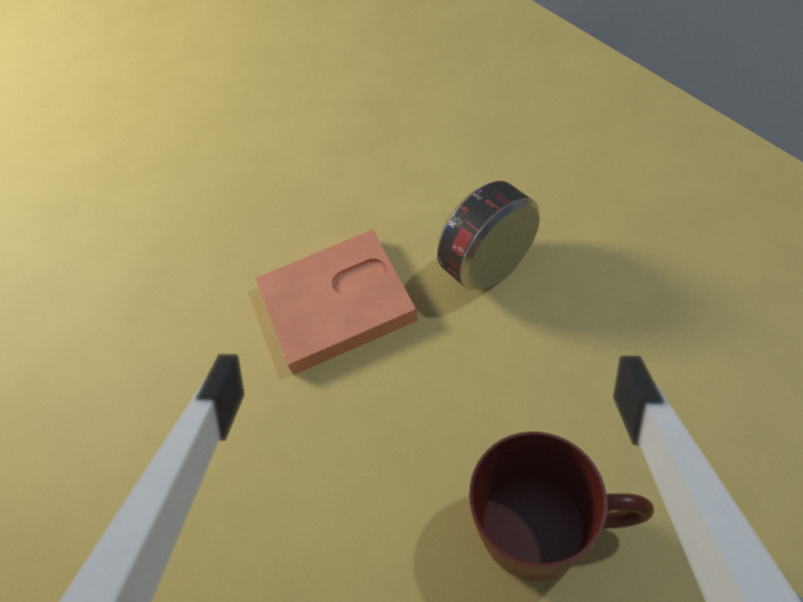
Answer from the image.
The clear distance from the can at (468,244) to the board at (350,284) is 1.3 in.
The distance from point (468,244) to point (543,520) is 7.7 in.
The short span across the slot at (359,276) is 1.0 in.
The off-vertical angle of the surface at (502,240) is 0 deg.
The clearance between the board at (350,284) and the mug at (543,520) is 5.7 in.
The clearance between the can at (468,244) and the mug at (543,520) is 5.4 in.
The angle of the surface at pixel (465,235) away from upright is 48 deg.
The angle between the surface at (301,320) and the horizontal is 0 deg.
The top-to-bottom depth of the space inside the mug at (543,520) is 2.6 in.
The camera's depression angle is 56 deg.
